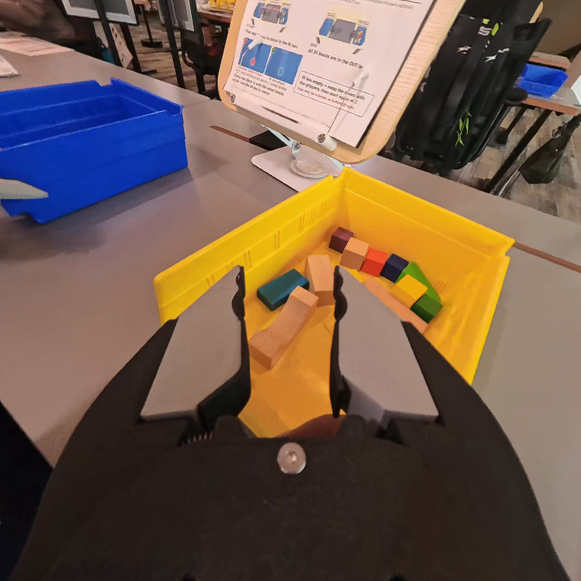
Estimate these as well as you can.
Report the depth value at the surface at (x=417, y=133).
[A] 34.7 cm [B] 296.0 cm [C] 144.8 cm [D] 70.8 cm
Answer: [C] 144.8 cm
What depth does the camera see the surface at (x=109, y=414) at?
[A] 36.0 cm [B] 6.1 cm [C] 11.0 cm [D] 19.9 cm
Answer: [B] 6.1 cm
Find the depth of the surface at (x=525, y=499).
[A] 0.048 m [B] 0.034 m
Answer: [A] 0.048 m
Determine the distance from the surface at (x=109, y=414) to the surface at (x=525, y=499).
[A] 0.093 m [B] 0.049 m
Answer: [A] 0.093 m
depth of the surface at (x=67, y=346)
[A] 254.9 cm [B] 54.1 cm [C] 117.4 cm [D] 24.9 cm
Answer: [D] 24.9 cm
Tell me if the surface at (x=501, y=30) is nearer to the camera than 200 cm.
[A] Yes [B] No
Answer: [A] Yes
